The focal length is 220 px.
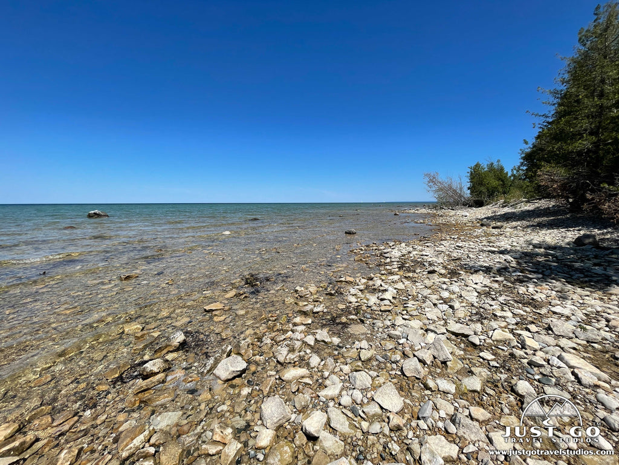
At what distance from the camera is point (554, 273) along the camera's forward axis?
5.90 metres

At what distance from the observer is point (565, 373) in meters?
2.79

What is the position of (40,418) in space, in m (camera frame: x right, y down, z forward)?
(-3.31, 2.28, 2.74)

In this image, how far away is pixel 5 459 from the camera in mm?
2254

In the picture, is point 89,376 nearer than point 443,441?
No

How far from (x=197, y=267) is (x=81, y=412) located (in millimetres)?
6258

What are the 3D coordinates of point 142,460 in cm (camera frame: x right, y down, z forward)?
(-162, 221, 216)

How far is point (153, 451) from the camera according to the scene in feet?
7.36

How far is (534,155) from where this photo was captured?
18.1m

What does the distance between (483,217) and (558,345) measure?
24.7m

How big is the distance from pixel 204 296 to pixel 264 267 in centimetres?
284

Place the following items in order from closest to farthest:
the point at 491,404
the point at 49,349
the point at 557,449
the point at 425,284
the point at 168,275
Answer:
the point at 557,449 < the point at 491,404 < the point at 49,349 < the point at 425,284 < the point at 168,275

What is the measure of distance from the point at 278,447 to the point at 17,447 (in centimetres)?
280

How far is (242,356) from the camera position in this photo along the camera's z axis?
372 centimetres

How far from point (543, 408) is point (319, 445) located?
8.23 ft

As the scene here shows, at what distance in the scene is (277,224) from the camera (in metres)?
25.4

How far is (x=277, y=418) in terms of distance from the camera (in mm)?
2521

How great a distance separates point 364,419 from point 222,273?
267 inches

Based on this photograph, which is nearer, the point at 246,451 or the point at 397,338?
the point at 246,451

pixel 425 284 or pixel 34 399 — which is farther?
pixel 425 284

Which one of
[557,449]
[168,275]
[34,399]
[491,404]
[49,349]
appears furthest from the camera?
[168,275]

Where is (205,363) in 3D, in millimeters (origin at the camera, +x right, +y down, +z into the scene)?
(-1685, 2127, 3617)

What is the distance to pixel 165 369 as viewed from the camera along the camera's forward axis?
3.51 metres
